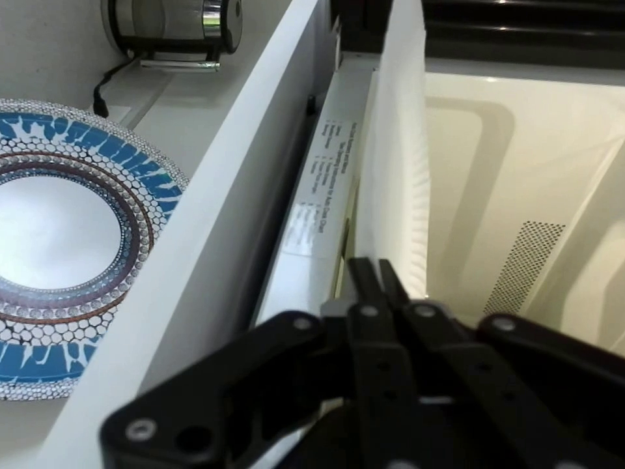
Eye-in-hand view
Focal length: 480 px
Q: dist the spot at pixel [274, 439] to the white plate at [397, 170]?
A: 10.5 centimetres
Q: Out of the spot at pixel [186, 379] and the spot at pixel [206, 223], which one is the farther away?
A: the spot at pixel [206, 223]
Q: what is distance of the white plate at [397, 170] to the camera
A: 17.7 centimetres
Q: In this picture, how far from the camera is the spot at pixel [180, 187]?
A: 70.5 centimetres
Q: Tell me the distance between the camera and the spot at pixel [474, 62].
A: 35.7 centimetres
